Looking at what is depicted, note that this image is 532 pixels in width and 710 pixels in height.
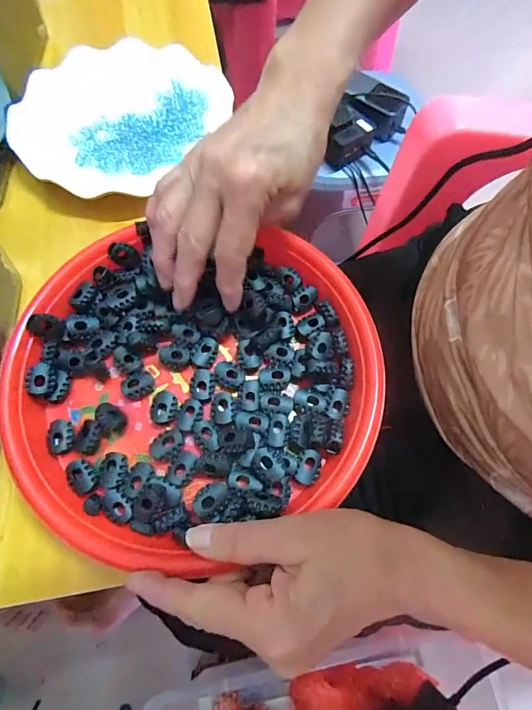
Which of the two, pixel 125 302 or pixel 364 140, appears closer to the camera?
pixel 125 302

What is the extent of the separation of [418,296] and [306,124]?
0.200 meters

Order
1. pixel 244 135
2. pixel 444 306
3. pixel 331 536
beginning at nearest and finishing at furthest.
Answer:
pixel 331 536 → pixel 244 135 → pixel 444 306

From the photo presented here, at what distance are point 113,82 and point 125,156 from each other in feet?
0.288

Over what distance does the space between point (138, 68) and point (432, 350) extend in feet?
1.224

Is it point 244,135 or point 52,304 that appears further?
point 52,304

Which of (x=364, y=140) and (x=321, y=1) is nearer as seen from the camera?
(x=321, y=1)

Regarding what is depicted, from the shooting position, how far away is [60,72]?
0.378m

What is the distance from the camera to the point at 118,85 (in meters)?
0.387

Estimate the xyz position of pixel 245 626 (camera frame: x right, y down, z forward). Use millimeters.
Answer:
(-9, 123, 188)

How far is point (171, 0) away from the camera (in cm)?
49.0

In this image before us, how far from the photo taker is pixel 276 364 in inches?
11.31

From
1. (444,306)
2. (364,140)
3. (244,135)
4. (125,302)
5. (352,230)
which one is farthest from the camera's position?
(352,230)

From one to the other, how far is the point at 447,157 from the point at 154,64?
11.65 inches

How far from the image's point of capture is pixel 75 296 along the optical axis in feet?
0.962

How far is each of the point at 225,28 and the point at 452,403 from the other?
2.739 feet

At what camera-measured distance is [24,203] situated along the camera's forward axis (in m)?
0.367

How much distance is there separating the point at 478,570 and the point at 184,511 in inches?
6.26

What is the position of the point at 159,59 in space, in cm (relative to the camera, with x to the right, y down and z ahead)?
(-10.0, -27.7, 39.0)

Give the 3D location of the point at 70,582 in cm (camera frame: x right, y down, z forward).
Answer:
(-11.5, 13.4, 24.5)

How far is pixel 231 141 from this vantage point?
0.235 metres

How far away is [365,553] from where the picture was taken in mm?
204

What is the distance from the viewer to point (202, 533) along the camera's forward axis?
0.746ft
